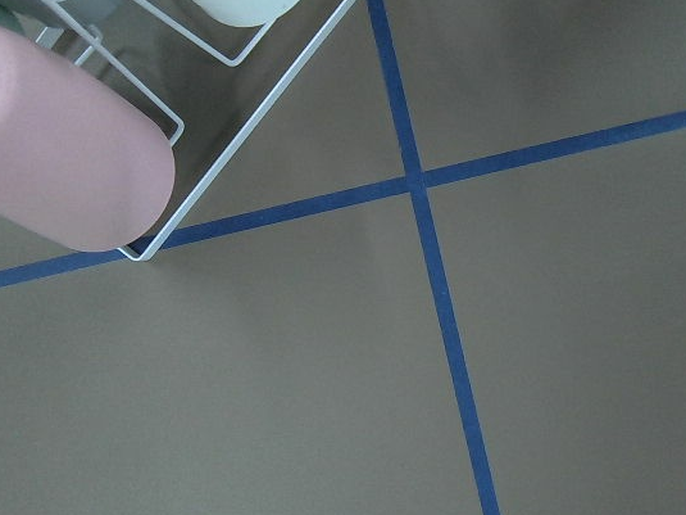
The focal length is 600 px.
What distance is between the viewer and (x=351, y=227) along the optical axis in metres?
0.359

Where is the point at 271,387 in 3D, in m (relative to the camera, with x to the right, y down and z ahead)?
(-0.044, 0.079, 0.364)

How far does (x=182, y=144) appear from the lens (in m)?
0.365

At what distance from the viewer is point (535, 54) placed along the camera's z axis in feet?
1.146

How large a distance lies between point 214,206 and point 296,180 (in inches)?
2.07

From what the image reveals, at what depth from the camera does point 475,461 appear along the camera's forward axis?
1.169ft

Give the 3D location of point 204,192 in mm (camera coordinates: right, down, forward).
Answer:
(-84, -40, 365)

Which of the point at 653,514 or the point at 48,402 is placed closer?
the point at 653,514

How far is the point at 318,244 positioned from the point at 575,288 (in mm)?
155

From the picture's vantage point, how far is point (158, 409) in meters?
0.370

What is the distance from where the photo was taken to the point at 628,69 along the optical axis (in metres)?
0.345

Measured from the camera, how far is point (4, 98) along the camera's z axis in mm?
207

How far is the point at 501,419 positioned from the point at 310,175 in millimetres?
186

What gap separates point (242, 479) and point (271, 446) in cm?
2.7

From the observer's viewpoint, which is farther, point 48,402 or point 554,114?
point 48,402

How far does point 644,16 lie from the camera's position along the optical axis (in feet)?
1.129

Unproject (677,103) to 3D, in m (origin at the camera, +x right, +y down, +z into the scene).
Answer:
(0.196, -0.090, 0.344)

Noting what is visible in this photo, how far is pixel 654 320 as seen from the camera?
0.347 metres

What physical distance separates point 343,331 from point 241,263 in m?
0.074

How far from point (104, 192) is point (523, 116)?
23.5 cm
